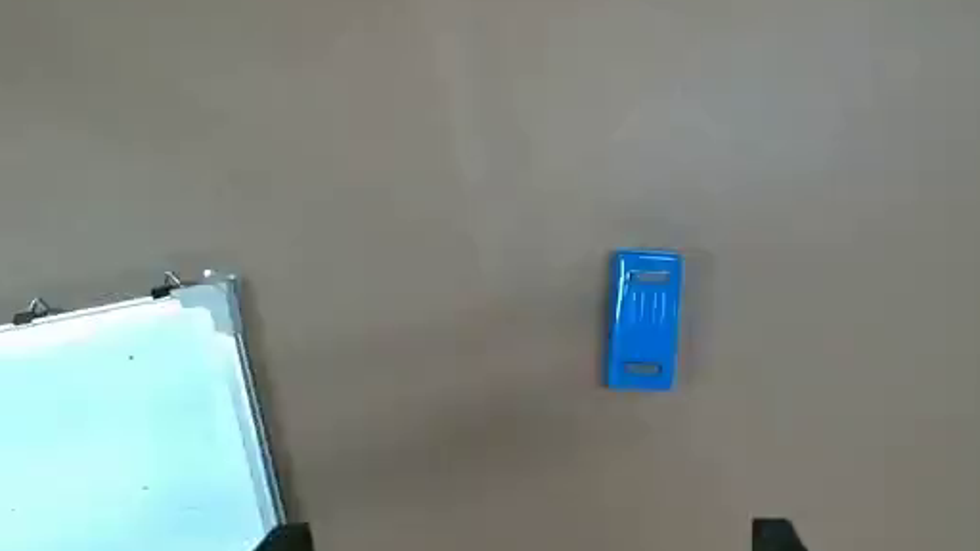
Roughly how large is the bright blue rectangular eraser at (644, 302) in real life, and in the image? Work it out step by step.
Actual size ≈ 10.7 cm
Endpoints: (641, 388), (647, 250)
Size in the image = √((647 − 641)² + (388 − 250)²) = 138 px
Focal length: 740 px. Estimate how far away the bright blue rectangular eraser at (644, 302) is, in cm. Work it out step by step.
Distance = focal length × actual size / size in the image = 740 × 10.7 / 138 = 57.4 cm
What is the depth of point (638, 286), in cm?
56.7
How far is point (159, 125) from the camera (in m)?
0.603
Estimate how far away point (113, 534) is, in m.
0.626
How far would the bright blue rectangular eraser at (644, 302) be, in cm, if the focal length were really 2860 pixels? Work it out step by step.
Distance = focal length × actual size / size in the image = 2860 × 10.7 / 138 = 221.8 cm
